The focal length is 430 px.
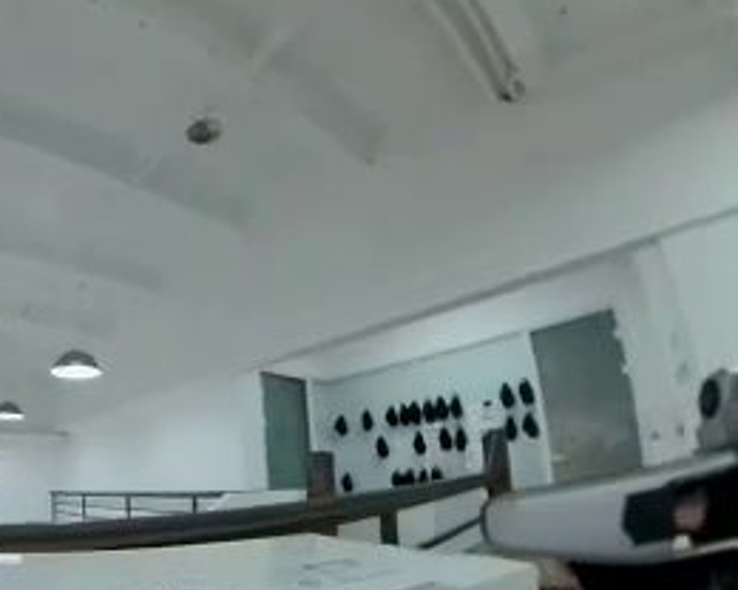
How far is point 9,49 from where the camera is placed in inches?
76.45

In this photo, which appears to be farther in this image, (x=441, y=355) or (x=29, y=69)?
(x=441, y=355)

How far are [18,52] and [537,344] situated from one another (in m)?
4.939

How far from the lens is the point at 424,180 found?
3643 millimetres

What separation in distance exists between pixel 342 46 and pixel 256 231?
2.096 m

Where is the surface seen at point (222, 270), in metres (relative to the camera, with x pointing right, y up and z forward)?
(-1.526, 0.294, 4.497)

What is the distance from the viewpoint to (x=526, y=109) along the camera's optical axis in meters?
3.394

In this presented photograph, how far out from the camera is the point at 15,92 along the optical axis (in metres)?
2.196

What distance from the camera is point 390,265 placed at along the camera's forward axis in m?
3.615

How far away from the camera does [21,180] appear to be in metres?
2.778

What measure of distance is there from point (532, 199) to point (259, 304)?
249.0cm

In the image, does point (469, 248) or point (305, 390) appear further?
point (305, 390)

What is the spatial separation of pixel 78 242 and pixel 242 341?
2.016 meters

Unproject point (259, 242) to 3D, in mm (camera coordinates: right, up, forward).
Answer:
(-1065, 553, 4336)

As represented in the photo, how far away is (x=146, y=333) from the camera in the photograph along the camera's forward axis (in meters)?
4.890

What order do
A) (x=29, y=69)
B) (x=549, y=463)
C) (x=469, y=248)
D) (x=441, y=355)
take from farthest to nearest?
1. (x=441, y=355)
2. (x=549, y=463)
3. (x=469, y=248)
4. (x=29, y=69)

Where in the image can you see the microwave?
(347, 580)

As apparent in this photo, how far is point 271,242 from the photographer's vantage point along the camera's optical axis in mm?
4257
